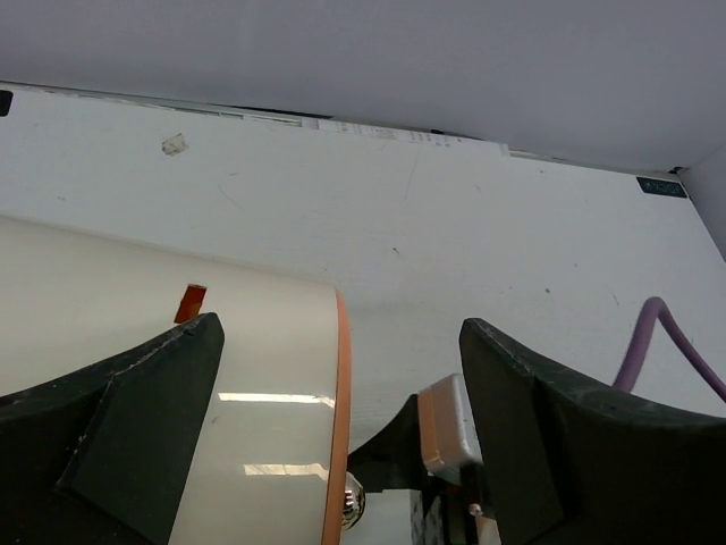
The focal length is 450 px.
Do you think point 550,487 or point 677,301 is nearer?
point 550,487

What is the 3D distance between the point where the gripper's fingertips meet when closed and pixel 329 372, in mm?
20

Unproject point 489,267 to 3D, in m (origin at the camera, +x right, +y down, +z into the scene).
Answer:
(0.164, -0.011, 0.541)

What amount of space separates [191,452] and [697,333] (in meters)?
0.714

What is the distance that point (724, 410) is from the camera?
0.562m

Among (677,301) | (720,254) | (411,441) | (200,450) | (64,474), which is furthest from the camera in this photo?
(720,254)

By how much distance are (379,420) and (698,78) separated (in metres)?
0.649

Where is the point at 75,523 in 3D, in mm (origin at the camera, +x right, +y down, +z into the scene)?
(-50, 44, 78)

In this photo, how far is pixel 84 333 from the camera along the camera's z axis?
13.7cm

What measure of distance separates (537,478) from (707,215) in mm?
930

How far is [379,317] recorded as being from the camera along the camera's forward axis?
0.461 m

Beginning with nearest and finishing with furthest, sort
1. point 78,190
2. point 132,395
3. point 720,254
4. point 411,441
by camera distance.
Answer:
point 132,395
point 411,441
point 78,190
point 720,254

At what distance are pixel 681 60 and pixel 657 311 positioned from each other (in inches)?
13.13

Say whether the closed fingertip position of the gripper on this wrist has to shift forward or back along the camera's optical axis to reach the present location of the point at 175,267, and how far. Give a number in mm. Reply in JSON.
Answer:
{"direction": "forward", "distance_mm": 24}

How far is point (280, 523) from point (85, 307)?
9.1 centimetres

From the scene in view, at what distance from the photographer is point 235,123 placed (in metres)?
0.516

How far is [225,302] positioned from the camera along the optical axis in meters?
0.166

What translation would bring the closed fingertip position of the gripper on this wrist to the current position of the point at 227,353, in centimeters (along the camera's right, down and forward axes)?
(-3.7, 0.9, 0.0)

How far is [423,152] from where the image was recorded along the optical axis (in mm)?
597

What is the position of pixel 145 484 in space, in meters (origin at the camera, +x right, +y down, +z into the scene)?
(-0.048, 0.047, 0.100)

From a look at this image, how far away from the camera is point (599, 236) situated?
63.6 cm

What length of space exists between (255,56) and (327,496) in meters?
0.482

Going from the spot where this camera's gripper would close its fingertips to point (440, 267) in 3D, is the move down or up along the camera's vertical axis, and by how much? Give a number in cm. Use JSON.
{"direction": "up", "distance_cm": 2.7}

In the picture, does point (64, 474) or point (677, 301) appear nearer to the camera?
point (64, 474)

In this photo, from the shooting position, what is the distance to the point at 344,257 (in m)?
0.481

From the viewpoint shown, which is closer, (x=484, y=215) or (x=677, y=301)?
(x=484, y=215)

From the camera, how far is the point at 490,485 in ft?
0.385
